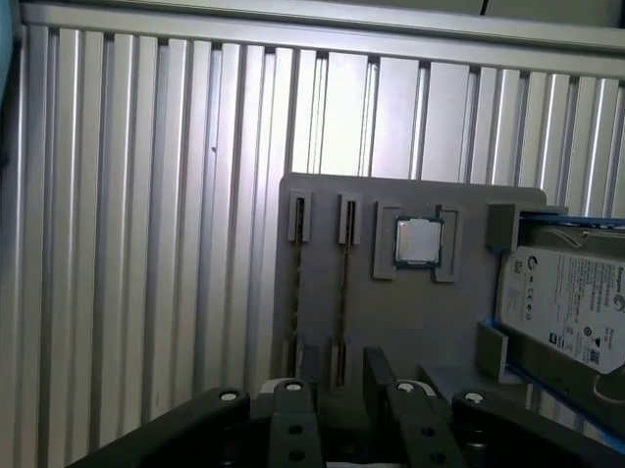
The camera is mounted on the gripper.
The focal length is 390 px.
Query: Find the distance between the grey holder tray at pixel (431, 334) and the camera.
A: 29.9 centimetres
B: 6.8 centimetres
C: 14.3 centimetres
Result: A
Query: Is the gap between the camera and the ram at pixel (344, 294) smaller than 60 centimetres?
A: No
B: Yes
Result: B
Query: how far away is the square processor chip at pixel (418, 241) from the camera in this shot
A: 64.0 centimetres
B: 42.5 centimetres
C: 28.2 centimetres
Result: C
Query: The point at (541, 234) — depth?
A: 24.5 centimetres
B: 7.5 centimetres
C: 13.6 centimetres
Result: A
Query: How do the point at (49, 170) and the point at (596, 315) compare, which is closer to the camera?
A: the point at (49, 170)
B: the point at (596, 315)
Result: B
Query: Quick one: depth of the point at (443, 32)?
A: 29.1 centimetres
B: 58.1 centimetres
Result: A
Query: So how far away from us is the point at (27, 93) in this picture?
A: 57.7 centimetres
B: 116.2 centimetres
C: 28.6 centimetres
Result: C
